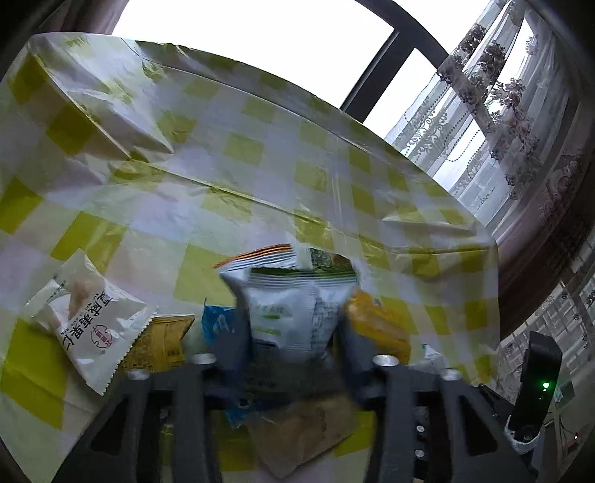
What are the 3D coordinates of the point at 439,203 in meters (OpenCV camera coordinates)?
(0.336, -0.123, 0.445)

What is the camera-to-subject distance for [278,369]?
0.320ft

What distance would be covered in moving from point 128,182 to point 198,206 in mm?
87

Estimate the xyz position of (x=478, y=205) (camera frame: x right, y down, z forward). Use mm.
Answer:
(817, -229, 761)

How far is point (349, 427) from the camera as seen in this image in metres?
0.125

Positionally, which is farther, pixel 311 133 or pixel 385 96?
pixel 385 96

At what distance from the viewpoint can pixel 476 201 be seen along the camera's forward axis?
2.435 ft

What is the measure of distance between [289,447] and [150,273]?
14.8 centimetres

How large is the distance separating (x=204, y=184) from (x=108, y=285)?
0.176 meters

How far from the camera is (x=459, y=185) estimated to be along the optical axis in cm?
68.3

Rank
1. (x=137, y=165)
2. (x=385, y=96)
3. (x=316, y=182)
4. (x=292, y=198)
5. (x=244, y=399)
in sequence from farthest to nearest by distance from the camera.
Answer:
(x=385, y=96)
(x=316, y=182)
(x=292, y=198)
(x=137, y=165)
(x=244, y=399)

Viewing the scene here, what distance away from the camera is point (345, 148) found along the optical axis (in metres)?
0.427

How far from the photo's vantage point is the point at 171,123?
25.7 centimetres

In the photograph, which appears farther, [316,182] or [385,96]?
[385,96]

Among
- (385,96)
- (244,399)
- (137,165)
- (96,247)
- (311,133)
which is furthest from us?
(385,96)

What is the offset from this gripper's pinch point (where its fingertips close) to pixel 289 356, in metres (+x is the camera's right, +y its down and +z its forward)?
(-0.002, 0.010, -0.033)

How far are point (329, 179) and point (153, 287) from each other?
321 millimetres

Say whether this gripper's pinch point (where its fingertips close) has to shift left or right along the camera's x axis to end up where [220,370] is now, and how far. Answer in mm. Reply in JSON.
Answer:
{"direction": "left", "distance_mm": 26}

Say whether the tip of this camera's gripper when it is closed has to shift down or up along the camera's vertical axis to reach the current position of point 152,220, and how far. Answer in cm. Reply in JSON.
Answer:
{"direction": "up", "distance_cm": 6.7}

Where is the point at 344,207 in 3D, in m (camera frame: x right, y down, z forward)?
(0.081, -0.079, 0.360)

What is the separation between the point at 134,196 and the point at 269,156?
8.25 inches

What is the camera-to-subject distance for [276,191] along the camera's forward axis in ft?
0.997

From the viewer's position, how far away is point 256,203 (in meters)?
0.273

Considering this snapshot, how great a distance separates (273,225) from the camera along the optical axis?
0.264 m

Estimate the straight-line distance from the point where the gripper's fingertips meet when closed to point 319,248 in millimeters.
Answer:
158

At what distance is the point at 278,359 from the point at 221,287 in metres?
0.093

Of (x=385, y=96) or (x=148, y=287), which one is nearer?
(x=148, y=287)
